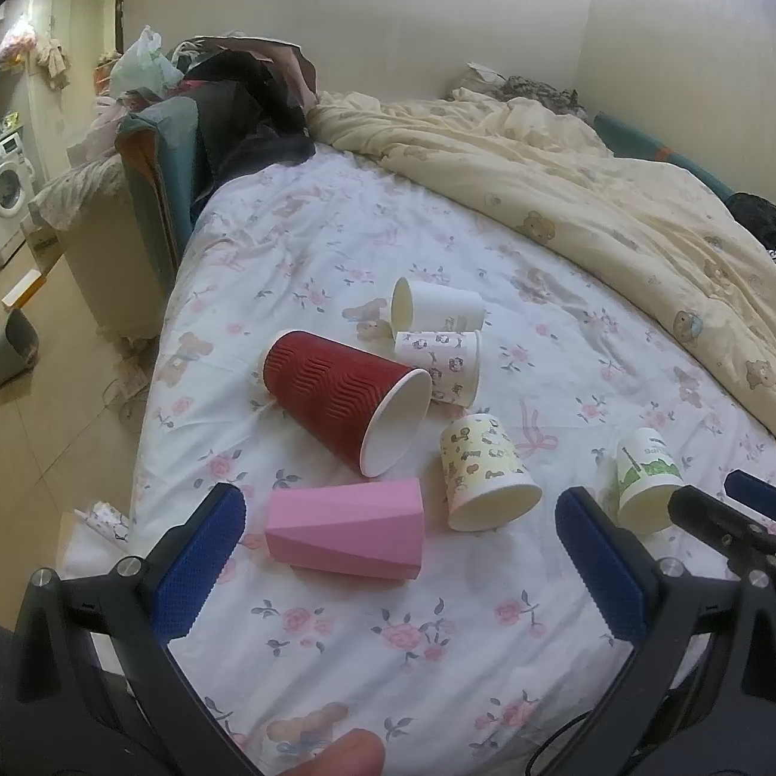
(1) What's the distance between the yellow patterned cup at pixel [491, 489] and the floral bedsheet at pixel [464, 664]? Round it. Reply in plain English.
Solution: I get 12 cm.
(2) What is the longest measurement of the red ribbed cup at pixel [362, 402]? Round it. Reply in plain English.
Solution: About 13 cm, I think.
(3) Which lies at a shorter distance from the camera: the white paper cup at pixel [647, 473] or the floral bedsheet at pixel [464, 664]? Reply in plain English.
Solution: The floral bedsheet, it seems.
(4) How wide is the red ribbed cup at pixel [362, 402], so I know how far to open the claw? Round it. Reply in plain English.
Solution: Around 7 cm across.
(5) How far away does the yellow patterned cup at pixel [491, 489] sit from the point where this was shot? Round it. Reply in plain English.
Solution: I'd estimate 22 cm.
